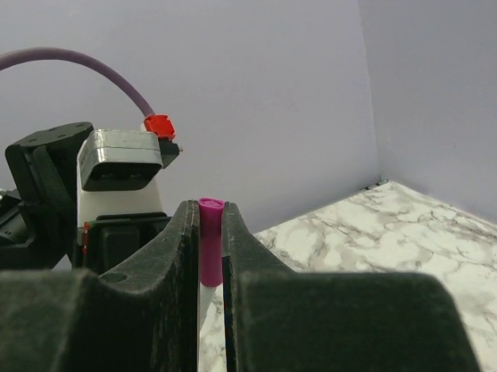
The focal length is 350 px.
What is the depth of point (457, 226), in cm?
61.5
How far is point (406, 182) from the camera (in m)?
0.789
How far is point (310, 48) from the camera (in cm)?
72.9
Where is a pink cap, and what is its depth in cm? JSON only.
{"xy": [210, 207], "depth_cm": 13.9}
